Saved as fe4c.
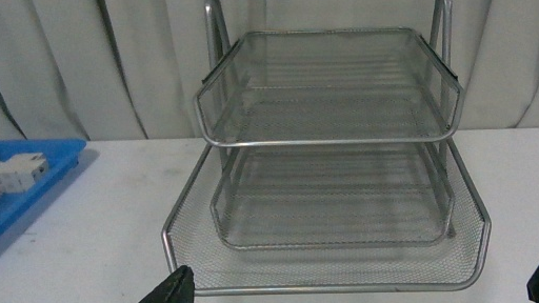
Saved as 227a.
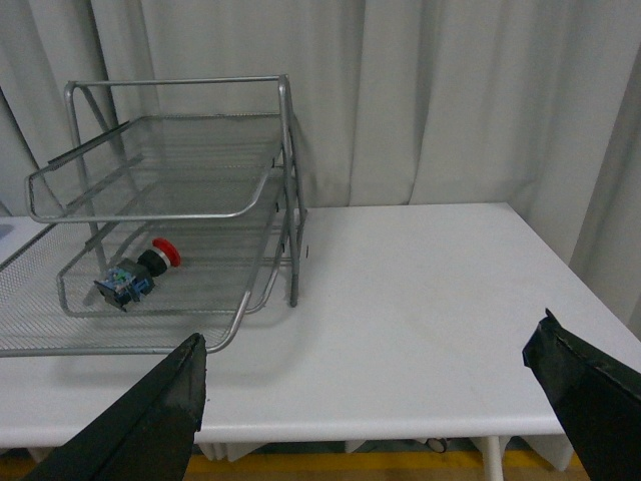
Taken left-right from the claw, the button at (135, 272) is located 20 cm left.
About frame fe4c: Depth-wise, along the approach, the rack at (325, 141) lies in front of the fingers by 27 cm.
